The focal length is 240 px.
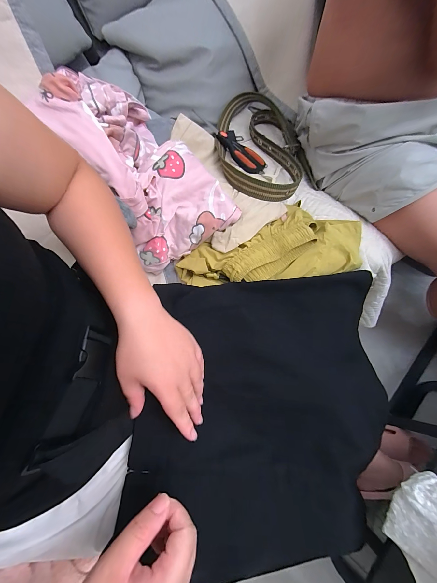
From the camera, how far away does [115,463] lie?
288 millimetres

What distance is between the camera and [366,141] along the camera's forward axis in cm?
45.0

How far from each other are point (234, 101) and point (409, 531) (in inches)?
34.08

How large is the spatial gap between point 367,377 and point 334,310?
12.7 centimetres

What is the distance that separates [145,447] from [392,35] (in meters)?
0.814

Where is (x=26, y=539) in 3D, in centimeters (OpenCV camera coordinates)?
(-20.9, 27.0, 26.3)

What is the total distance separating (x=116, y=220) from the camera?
28.9 cm

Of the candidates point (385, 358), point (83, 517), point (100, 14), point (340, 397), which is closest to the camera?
point (83, 517)

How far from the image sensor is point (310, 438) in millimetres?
333

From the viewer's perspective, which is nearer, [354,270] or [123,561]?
[123,561]

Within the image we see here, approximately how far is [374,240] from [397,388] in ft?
1.781

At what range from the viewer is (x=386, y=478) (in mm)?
545

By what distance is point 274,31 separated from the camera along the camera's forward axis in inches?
24.20

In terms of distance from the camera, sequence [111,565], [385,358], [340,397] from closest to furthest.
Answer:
[111,565], [340,397], [385,358]

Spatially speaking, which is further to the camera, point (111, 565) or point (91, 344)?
point (91, 344)

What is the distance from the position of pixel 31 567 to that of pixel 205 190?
55.5 centimetres

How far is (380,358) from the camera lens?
788 millimetres

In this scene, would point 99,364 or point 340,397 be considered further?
point 340,397

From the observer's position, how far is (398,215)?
0.459m

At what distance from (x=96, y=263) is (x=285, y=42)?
77.9 cm

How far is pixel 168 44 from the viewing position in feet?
1.740

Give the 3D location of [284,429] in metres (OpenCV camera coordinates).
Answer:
(0.090, 0.188, 0.330)

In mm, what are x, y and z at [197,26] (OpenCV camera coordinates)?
(-44, -560, 510)
